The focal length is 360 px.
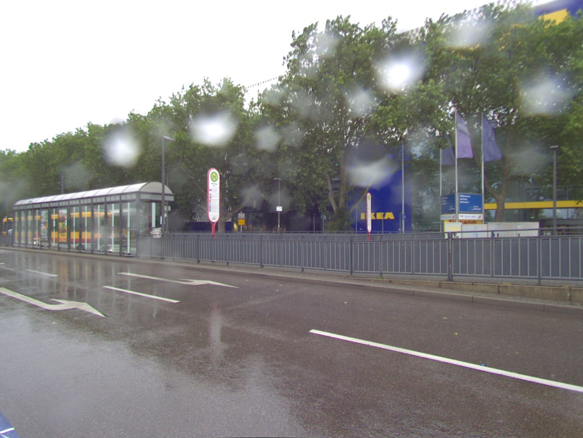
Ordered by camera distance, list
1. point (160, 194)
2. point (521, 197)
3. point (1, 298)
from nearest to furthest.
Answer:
1. point (1, 298)
2. point (160, 194)
3. point (521, 197)

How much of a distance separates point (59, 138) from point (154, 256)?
60.3 meters

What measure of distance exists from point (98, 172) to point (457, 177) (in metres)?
46.9

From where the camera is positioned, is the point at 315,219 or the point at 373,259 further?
the point at 315,219

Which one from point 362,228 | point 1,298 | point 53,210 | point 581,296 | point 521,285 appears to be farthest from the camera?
point 362,228

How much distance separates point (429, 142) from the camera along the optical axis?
27.8m

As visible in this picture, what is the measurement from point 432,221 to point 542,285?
171 ft

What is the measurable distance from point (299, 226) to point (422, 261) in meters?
52.0

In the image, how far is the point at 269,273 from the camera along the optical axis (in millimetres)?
9682

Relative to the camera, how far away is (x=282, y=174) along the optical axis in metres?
32.4

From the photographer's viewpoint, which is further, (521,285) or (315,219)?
(315,219)

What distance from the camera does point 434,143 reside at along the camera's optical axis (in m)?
27.9

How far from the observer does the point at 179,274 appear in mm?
10724

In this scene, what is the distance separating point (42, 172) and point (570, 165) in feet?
227

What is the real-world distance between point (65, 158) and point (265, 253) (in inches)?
2280

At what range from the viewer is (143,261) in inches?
532

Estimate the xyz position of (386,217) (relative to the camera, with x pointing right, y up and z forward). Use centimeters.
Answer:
(1508, 22, 5980)

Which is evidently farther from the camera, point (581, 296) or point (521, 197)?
point (521, 197)

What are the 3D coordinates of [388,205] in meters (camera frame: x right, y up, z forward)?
(15.49, 2.08, 59.70)

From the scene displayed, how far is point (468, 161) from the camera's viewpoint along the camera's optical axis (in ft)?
119

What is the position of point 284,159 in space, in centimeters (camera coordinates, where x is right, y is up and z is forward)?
(-65, 506, 3205)

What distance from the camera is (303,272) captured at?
9533mm

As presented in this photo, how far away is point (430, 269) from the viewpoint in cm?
763
